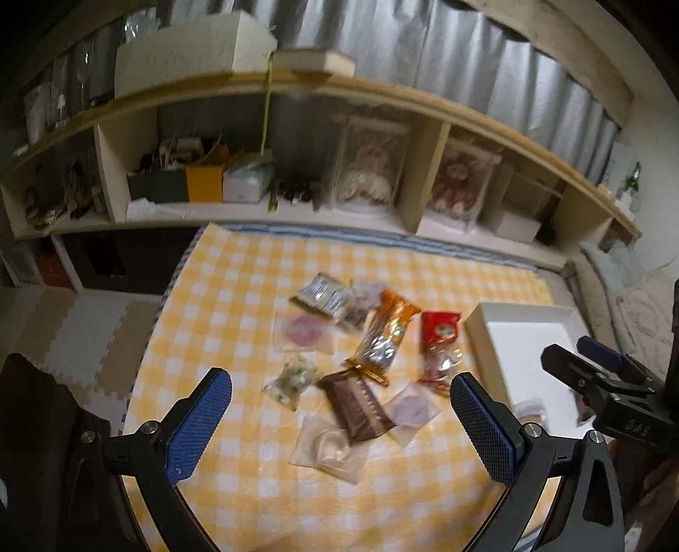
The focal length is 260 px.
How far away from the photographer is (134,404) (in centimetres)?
21.6

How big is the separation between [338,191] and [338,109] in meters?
0.163

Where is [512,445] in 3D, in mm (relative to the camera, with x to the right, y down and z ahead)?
(52, 44, 60)

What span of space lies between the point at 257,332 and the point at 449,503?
0.307 metres

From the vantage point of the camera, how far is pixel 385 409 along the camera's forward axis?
29.1 cm

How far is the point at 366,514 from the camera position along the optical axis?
0.207m

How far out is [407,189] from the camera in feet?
1.654

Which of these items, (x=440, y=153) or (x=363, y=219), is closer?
(x=440, y=153)

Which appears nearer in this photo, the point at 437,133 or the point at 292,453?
the point at 292,453

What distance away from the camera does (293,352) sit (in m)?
0.315

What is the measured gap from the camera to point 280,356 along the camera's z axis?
0.309 meters

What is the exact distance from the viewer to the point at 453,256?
489mm

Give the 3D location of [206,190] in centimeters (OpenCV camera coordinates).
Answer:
(-26.3, -21.3, 46.9)

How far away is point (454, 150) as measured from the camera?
486 millimetres

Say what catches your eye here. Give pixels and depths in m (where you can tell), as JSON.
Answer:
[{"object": "pale clear packet", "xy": [329, 448]}, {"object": "yellow checked cloth", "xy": [238, 275], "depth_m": 0.364}, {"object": "white tray", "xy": [479, 339], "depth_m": 0.354}, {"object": "red packet", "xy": [439, 343], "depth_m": 0.342}, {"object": "orange packet", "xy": [384, 335], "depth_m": 0.327}, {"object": "brown bar", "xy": [354, 406], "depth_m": 0.275}]

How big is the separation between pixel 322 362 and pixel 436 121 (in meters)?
0.420

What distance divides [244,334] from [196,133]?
544mm

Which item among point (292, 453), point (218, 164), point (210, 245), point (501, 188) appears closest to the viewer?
point (292, 453)
